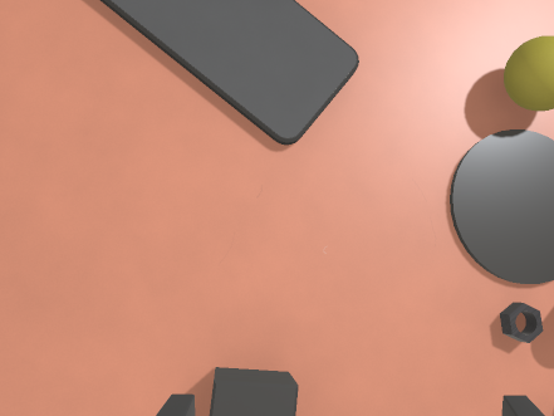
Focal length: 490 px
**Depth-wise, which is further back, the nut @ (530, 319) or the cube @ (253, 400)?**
the nut

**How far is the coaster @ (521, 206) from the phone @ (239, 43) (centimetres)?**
18.9 centimetres

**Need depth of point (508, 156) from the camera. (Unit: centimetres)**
28.2 centimetres

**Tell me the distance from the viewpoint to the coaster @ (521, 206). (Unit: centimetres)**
27.8 centimetres

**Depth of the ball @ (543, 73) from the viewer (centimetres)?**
25.5 centimetres

